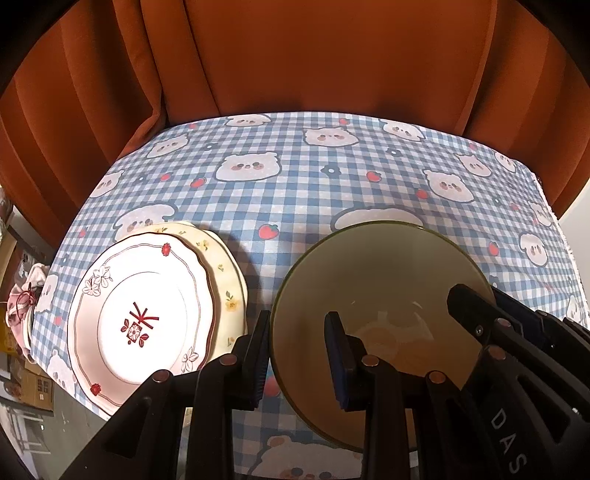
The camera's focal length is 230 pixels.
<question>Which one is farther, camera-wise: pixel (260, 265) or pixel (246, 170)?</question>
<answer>pixel (246, 170)</answer>
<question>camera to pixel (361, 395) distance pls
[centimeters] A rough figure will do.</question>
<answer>6 cm</answer>
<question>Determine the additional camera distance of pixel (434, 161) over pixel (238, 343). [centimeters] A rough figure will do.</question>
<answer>26 cm</answer>
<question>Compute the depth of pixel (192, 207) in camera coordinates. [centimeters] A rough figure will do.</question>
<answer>28 cm</answer>
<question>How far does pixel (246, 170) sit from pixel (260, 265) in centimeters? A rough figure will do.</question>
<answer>17 cm</answer>
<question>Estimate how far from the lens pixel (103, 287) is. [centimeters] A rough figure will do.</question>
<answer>17 cm</answer>
